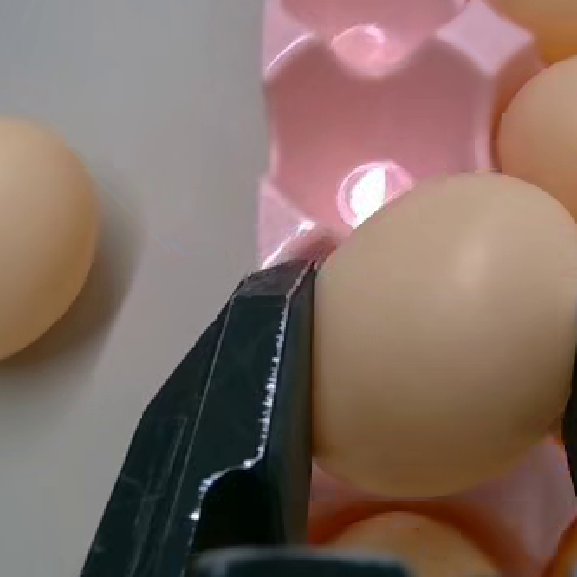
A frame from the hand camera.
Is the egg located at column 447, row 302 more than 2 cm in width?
yes
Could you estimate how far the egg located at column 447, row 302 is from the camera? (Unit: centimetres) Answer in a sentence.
The egg located at column 447, row 302 has a depth from the camera of 8.2 cm.
